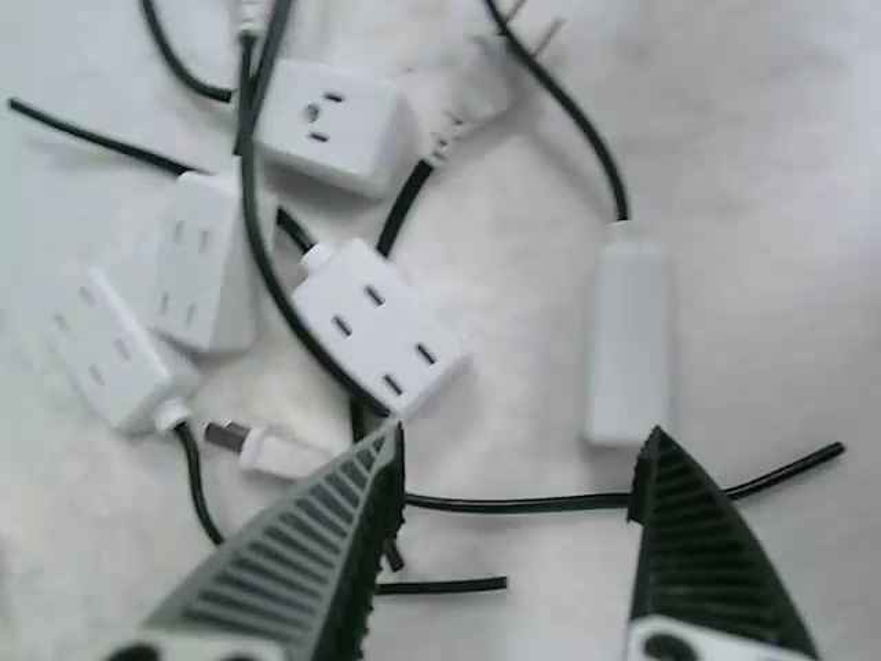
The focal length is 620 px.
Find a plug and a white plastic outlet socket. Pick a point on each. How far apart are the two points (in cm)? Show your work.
Plug: at (130, 375), depth ≈ 18.8 cm
White plastic outlet socket: at (344, 130), depth ≈ 17.5 cm
Difference across the image ≈ 9.6 cm
Depth difference = 18.8 - 17.5 = 1.3 cm
Straight-line distance = √(difference across the image² + depth difference²) = √(9.6² + 1.3²) = 9.7 cm
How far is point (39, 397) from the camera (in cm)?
20.3
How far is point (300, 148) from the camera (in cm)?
17.8
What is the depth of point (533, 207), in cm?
16.8
